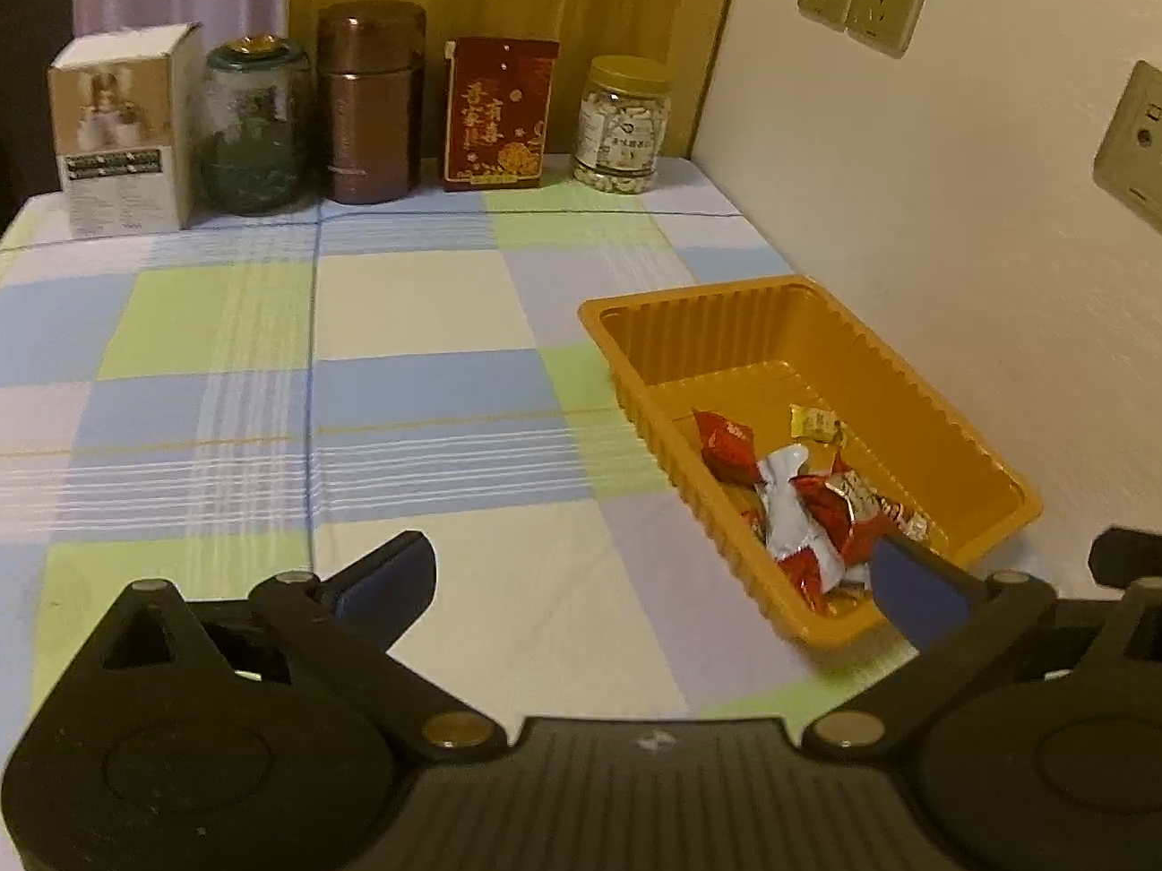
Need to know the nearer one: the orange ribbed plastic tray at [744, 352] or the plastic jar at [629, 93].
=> orange ribbed plastic tray
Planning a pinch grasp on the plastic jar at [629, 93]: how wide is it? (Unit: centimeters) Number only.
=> 9.4
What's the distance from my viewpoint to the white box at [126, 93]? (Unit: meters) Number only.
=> 0.416
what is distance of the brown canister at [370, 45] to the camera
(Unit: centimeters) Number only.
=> 52.8
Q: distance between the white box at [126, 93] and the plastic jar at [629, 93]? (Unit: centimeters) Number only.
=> 50.6
